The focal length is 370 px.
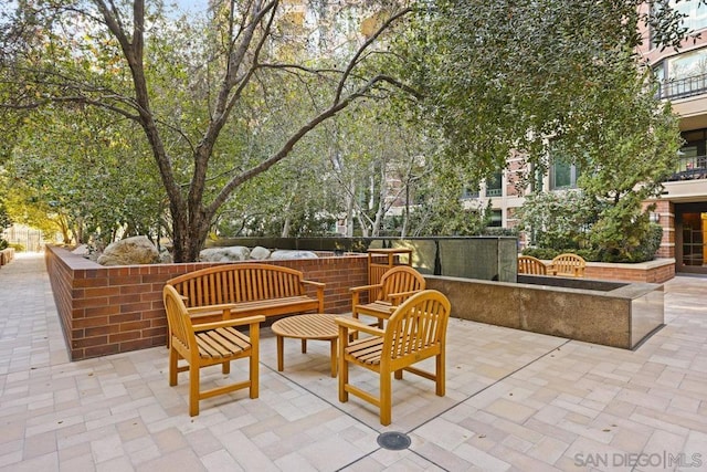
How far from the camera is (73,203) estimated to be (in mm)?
8141

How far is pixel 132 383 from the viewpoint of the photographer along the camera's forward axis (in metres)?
3.49

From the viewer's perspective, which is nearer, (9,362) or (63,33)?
(9,362)

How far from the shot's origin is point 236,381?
351cm

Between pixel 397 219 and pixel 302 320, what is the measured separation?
14.2 m

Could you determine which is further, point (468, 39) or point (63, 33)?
point (63, 33)

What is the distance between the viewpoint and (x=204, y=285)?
15.2 ft

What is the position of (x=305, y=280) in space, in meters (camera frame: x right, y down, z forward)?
(-0.76, 0.70, 5.86)

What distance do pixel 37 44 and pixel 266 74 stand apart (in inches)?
153

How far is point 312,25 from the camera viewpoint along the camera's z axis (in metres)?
7.72

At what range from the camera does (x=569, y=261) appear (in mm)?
7809

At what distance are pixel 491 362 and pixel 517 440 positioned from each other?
1.61 metres

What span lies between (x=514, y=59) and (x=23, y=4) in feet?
21.4

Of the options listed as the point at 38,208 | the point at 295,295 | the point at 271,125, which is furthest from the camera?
the point at 38,208

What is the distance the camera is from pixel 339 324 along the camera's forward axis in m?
3.16

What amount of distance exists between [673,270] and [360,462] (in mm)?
14856

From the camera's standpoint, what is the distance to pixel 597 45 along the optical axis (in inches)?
155

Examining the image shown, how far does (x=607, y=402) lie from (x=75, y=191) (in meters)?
9.25

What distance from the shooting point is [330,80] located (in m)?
7.71

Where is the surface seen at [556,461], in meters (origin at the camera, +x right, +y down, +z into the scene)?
(1.25, 1.39, 2.29)

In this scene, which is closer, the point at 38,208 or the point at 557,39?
the point at 557,39

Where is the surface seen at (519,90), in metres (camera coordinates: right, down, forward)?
(1.89, -1.66, 4.23)

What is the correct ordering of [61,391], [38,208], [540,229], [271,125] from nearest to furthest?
1. [61,391]
2. [271,125]
3. [540,229]
4. [38,208]
